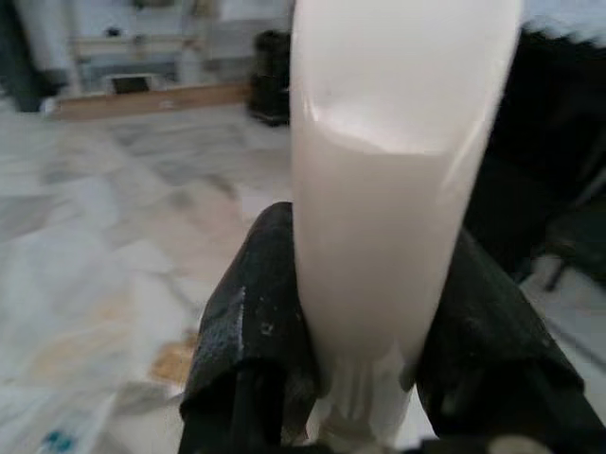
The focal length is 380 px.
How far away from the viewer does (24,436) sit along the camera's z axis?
761mm

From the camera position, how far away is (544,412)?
0.248ft

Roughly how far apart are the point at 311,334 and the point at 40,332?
1.090m

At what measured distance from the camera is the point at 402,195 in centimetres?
7.0

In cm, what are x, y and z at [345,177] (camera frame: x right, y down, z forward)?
(0.8, -0.8, 7.2)

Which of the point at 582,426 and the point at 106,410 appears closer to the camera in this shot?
the point at 582,426

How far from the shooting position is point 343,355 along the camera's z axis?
0.062 m

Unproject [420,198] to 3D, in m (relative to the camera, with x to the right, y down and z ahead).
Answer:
(0.021, -0.004, 0.070)

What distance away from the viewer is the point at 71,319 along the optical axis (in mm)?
950

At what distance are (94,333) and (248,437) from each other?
1008 mm

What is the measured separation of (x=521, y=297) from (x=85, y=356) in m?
1.013

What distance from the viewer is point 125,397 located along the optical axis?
2.679 ft

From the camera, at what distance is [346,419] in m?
0.072

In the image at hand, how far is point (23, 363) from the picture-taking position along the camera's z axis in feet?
2.812

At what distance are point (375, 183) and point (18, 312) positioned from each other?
1170 mm

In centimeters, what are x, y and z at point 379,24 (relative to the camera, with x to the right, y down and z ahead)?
(1.3, -3.3, 6.5)

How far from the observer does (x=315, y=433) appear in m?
0.074

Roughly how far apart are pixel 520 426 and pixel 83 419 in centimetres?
93.4

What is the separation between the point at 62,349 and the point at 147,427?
0.290 metres

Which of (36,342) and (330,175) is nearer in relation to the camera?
(330,175)

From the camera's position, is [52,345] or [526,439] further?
[52,345]
